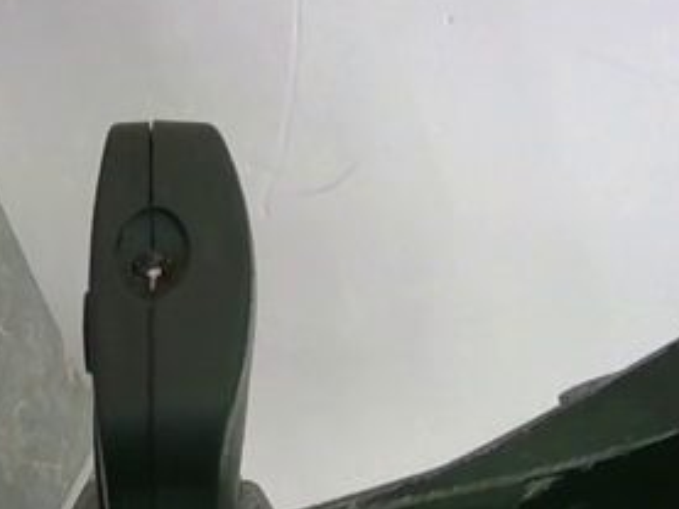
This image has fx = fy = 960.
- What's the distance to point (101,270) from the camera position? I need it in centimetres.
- about 7.7 cm
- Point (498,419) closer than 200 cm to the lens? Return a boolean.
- true
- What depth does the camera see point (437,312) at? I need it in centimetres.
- about 82.2 cm
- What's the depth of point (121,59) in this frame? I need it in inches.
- about 29.7 in
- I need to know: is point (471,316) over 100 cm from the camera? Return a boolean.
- false
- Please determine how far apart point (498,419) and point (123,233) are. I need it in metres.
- about 0.796 m
